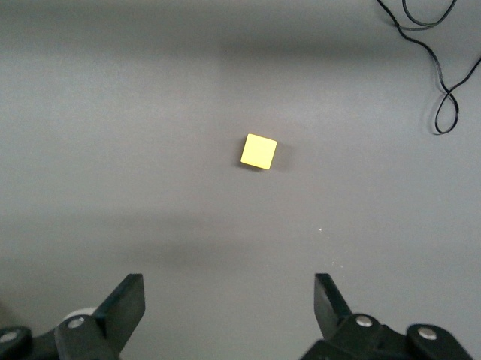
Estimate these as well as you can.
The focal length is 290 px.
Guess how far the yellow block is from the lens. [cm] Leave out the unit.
48.5

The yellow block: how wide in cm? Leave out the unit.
4.9

